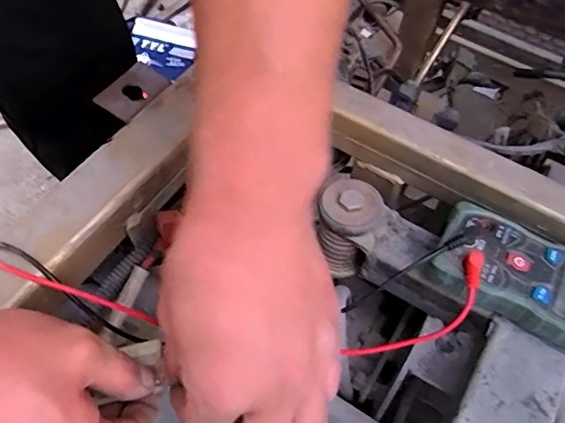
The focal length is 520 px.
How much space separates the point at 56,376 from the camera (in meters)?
0.221

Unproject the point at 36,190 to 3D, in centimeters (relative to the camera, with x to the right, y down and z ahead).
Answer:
(-41.6, -3.5, 88.4)

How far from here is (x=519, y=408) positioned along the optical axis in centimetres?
28.7

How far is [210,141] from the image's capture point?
7.93 inches

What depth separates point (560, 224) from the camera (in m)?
0.312

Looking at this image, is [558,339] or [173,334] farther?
[558,339]

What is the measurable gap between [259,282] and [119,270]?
156 mm

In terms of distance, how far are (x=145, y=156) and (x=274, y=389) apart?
0.180 m

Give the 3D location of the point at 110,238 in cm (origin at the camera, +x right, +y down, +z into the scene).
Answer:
(-10.6, 1.6, 32.3)

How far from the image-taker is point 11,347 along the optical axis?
218mm

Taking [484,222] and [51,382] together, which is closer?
[51,382]

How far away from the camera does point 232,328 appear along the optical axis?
20.8cm

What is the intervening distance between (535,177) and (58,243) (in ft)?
0.944

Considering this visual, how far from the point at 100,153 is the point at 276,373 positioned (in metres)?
0.190

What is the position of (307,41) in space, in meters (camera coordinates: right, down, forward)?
(0.009, -0.062, 0.192)

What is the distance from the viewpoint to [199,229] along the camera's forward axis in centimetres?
21.0

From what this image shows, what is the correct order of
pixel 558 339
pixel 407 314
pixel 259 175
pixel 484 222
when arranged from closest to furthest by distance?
1. pixel 259 175
2. pixel 558 339
3. pixel 484 222
4. pixel 407 314

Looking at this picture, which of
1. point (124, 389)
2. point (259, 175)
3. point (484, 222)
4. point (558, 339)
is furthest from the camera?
point (484, 222)

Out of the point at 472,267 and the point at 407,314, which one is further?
the point at 407,314

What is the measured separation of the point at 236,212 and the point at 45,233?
0.145 metres

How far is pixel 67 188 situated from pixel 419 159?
0.221 metres

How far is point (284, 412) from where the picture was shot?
0.738 ft

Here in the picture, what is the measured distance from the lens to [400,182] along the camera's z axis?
1.212ft
